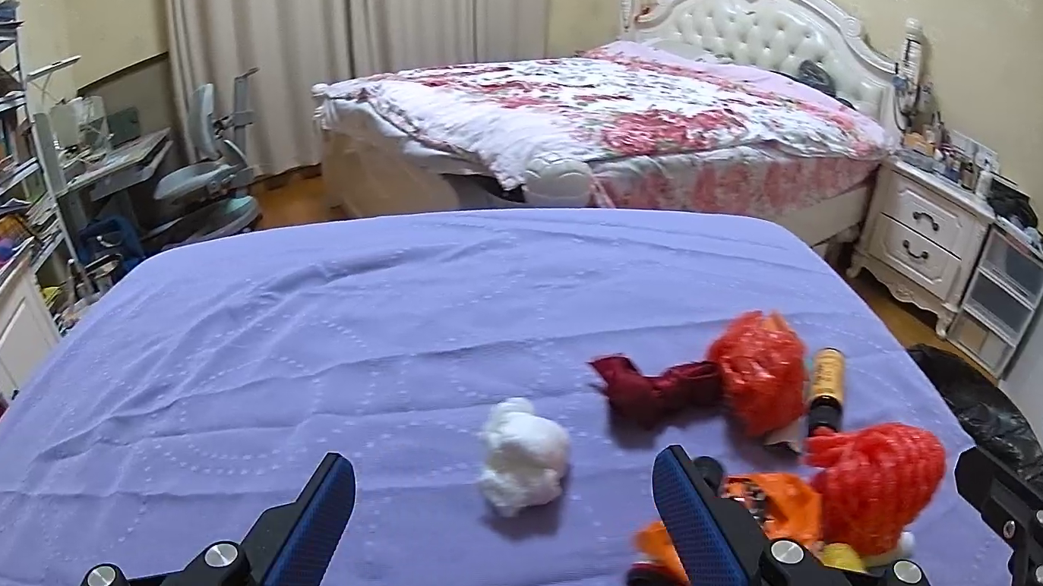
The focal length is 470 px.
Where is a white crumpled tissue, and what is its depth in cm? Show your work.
Location: (523, 469)
Endpoints: (484, 455), (569, 462)
Apparent size = sqrt((569 - 484)^2 + (462 - 455)^2) = 85 px
True size ≈ 3.6 cm
Depth = focal length * true size / apparent size = 470 * 3.6 / 85 = 19.9 cm
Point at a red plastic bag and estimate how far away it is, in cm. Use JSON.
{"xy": [759, 370], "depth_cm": 20.3}
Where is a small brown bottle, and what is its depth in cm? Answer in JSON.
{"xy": [827, 385], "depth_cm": 21.9}
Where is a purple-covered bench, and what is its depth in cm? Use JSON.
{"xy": [269, 359], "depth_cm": 28.1}
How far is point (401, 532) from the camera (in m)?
0.188
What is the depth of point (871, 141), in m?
1.113
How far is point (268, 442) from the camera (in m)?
0.226
